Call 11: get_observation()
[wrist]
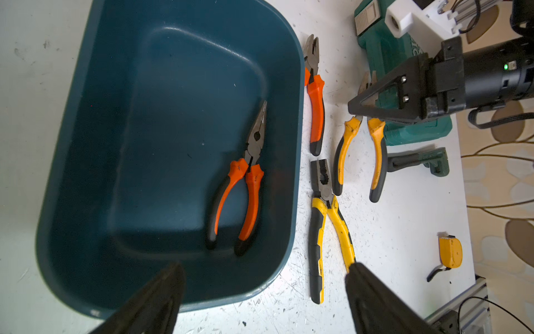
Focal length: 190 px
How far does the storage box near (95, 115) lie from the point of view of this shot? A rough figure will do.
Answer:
5 in
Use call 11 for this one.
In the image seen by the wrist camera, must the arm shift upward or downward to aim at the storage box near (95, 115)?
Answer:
Up
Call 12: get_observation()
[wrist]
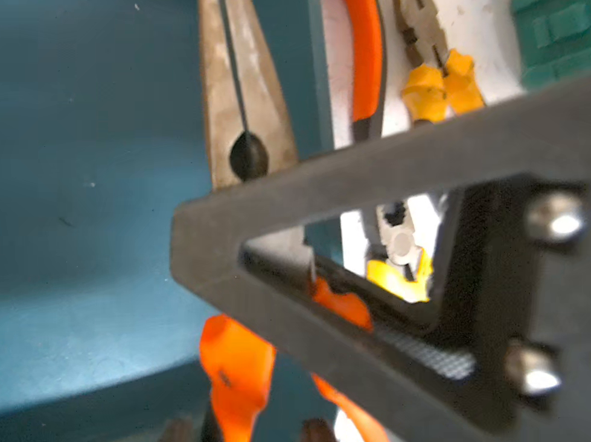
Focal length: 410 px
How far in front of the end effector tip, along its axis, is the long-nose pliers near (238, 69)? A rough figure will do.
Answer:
1 in
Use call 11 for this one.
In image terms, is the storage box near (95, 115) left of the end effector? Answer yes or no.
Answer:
Yes
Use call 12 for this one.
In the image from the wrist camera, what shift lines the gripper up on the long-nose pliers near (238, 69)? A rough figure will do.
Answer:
Left by 0 in, up by 3 in
